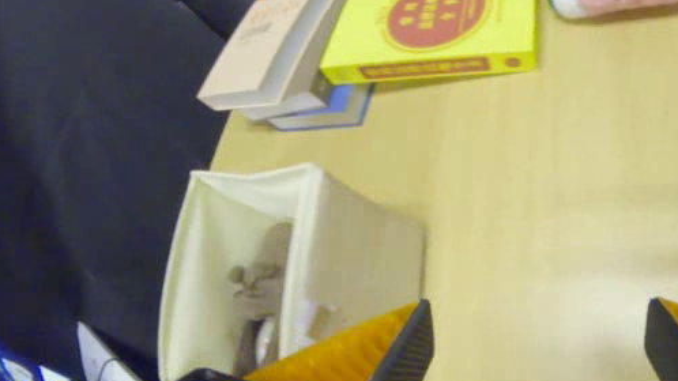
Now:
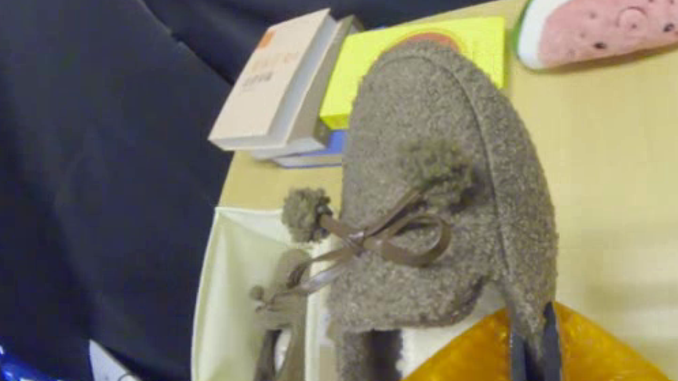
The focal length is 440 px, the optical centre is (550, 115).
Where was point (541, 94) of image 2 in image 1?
[578, 46]
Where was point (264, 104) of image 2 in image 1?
[259, 56]
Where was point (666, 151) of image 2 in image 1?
out of view
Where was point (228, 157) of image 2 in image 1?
[221, 119]
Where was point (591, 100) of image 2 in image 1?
[636, 53]
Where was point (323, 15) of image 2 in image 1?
out of view
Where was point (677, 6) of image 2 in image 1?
out of view
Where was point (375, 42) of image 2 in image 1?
out of view
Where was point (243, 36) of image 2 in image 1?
out of view
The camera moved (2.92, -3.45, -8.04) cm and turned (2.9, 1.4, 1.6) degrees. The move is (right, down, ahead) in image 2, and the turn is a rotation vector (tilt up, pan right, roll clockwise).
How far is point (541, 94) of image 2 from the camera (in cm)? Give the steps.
Same point in image 1: (578, 46)
Lens distortion: too large to triangulate
Estimated depth ≈ 59.3 cm
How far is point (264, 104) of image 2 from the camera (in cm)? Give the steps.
Same point in image 1: (259, 56)
Lens distortion: too large to triangulate
Estimated depth ≈ 55.7 cm
